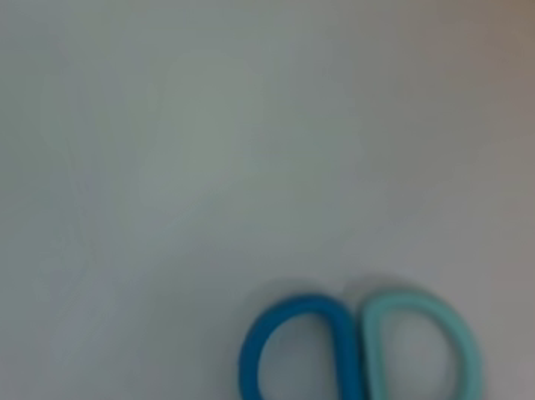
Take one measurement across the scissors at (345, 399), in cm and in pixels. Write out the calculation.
Physical size ≈ 5.2 cm
Endpoints: (242, 399), (481, 399)
Apparent size = 481 - 242 = 239 px
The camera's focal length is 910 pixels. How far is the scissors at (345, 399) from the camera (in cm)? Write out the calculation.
Distance from the camera = focal length * physical size / apparent size = 910 * 5.2 / 239 = 19.8 cm
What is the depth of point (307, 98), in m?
0.22
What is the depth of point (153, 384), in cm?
20.6
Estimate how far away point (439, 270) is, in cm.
21.0
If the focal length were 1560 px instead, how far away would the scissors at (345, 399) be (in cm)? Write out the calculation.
Distance from the camera = focal length * physical size / apparent size = 1560 * 5.2 / 239 = 33.9 cm
